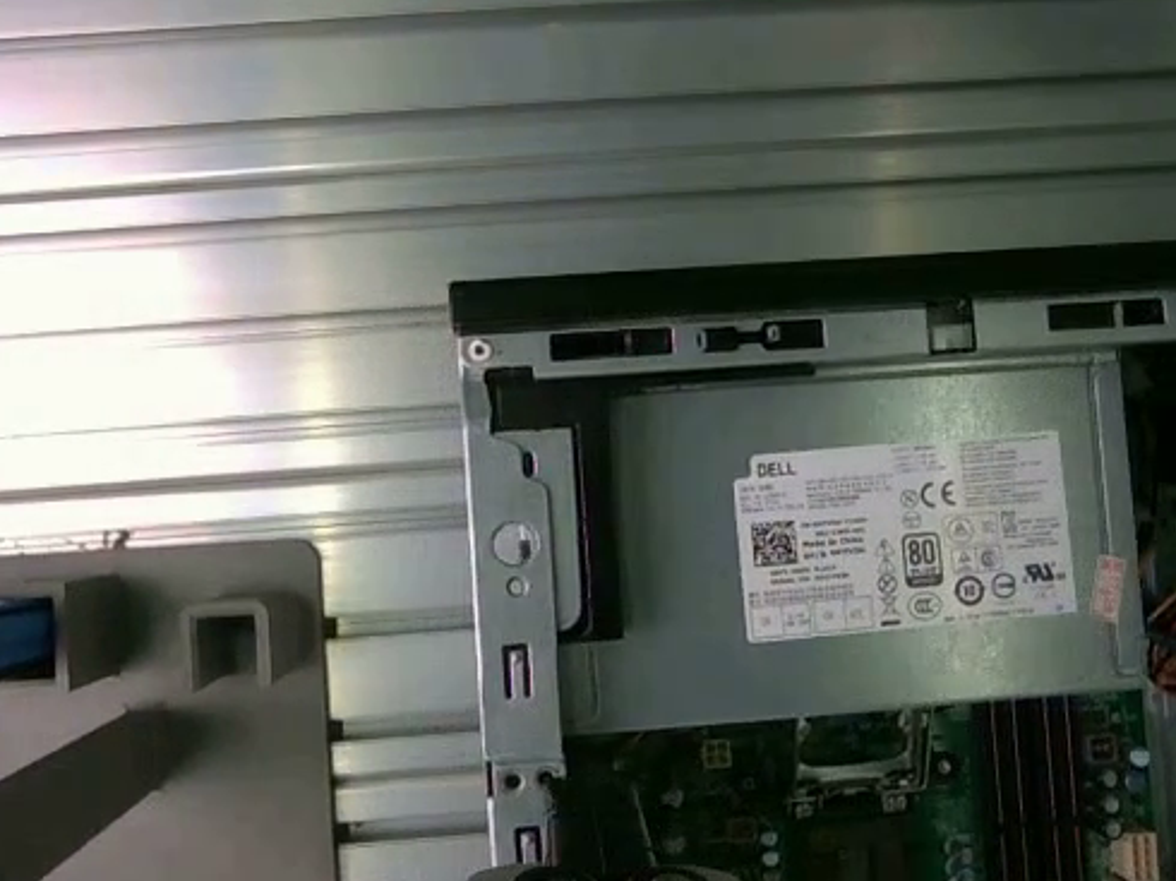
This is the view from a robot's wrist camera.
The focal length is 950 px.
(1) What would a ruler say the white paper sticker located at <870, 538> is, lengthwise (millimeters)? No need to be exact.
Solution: 77
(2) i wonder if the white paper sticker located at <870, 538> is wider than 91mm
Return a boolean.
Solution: false
